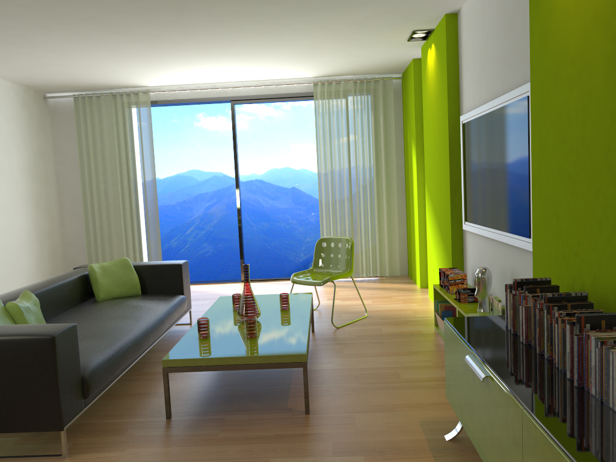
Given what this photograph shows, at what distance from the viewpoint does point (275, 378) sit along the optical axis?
3.56m

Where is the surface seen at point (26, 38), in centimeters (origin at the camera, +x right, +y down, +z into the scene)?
(-240, -164, 455)

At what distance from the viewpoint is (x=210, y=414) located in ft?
10.0

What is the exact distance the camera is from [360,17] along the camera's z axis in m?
4.43

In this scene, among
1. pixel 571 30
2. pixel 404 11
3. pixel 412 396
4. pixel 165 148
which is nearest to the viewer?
pixel 571 30

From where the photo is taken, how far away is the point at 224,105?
42.8 ft

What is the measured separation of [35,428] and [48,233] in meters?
4.84

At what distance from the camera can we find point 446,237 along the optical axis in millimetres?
4775

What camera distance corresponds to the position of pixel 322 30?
4.76 meters

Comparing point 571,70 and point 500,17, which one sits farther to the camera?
point 500,17

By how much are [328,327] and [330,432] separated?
202 cm

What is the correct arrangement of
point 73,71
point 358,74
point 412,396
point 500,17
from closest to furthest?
point 412,396
point 500,17
point 73,71
point 358,74

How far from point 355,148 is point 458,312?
11.7ft

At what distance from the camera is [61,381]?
2594mm

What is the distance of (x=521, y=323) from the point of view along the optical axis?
2.21 meters

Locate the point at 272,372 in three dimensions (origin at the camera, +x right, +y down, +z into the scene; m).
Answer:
(-0.25, 0.98, 3.69)

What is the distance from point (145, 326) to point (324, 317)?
1.90 metres

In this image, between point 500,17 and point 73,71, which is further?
point 73,71

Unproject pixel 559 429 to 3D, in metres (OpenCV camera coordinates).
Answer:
(0.68, 0.54, 1.45)

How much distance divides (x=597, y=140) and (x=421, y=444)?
1583 mm

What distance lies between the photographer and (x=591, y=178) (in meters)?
2.15

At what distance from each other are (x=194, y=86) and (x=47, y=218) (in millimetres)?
2548

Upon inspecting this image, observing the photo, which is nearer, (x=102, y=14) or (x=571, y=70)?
(x=571, y=70)
